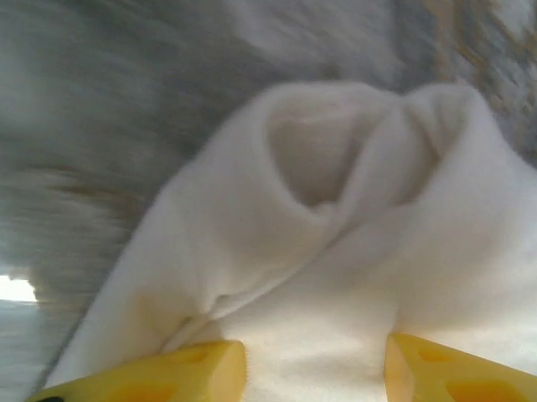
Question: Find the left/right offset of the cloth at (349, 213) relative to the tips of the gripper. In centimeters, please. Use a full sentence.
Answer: The lateral shift required before the jaws line up with the cloth at (349, 213) is 0.7 cm right.

